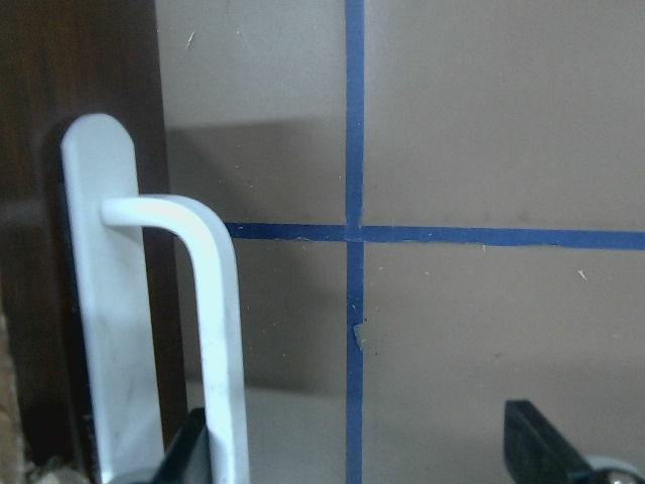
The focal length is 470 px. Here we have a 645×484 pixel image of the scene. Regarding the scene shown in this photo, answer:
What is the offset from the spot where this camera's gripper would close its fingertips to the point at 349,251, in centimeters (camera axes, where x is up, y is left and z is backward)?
(5.3, -0.1, -11.2)

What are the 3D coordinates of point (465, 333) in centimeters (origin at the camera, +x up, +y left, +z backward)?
(-5.4, -7.8, -26.6)

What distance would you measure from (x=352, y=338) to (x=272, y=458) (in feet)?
0.325

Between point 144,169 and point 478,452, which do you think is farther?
point 478,452

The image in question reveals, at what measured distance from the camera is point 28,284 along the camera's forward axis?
0.128 metres

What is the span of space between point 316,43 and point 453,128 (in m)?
0.088

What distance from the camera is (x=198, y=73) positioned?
27.3 centimetres

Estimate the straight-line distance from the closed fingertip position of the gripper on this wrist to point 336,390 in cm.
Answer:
13.1

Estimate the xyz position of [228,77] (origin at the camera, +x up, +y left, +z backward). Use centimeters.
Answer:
(9.4, 5.8, -27.0)

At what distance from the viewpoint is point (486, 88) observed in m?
0.245

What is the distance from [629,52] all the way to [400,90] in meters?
0.113

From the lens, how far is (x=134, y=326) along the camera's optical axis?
155mm

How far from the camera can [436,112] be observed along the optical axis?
251 mm

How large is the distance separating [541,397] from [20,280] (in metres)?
0.259

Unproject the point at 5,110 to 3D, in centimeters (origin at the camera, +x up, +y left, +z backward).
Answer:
(3.4, 8.6, -12.3)

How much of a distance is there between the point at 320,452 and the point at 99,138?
0.233 meters

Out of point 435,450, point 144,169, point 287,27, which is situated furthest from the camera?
point 435,450

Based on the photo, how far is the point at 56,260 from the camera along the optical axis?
5.37 inches

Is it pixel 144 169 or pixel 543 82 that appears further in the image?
pixel 543 82

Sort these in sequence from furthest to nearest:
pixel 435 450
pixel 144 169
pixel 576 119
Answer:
pixel 435 450, pixel 576 119, pixel 144 169

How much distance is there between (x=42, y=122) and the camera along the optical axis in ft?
0.439

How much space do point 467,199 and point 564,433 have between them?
0.145m

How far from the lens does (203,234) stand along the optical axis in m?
0.141

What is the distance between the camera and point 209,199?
0.283m

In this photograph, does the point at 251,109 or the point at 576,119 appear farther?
the point at 251,109

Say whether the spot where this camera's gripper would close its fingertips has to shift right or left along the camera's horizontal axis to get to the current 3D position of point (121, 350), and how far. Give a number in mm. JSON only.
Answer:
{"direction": "left", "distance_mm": 77}

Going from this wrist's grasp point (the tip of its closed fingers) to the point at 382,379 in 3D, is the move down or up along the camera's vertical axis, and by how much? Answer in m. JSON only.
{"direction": "down", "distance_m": 0.024}
